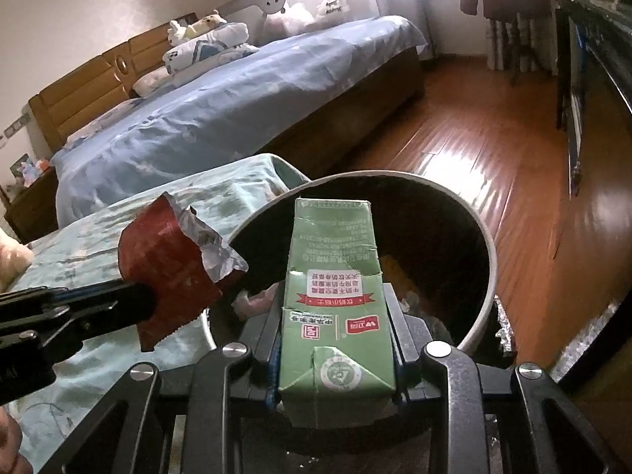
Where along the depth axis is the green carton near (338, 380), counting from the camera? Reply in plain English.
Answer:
It's about 72 millimetres away.
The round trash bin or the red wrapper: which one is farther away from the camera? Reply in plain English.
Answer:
The round trash bin sits farther back.
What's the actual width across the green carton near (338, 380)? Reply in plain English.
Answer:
Best guess: 31 millimetres.
